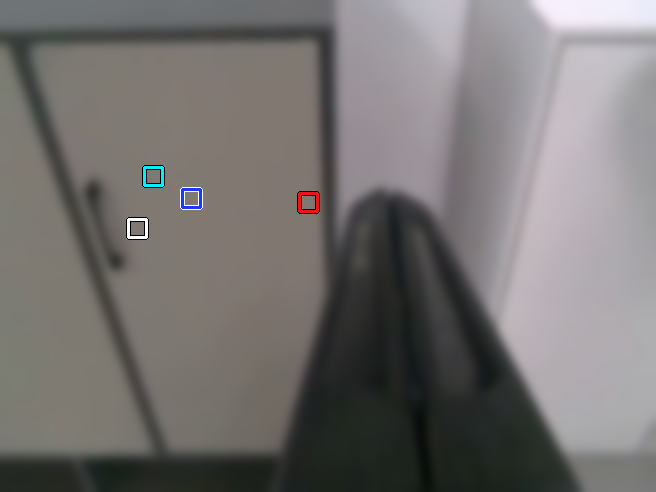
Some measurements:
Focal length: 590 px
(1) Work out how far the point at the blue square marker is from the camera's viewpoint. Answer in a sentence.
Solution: Its depth is about 56.6 centimetres.
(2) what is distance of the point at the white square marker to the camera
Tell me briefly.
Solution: 59.5 centimetres from the camera.
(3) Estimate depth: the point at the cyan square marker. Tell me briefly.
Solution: 55.2 centimetres or so.
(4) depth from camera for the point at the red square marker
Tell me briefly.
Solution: Somewhere near 56.3 centimetres.
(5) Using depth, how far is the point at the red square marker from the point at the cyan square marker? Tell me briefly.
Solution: Around 14.4 centimetres.
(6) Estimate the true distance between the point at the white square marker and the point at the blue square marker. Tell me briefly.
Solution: Straight line: 7.2 centimetres.
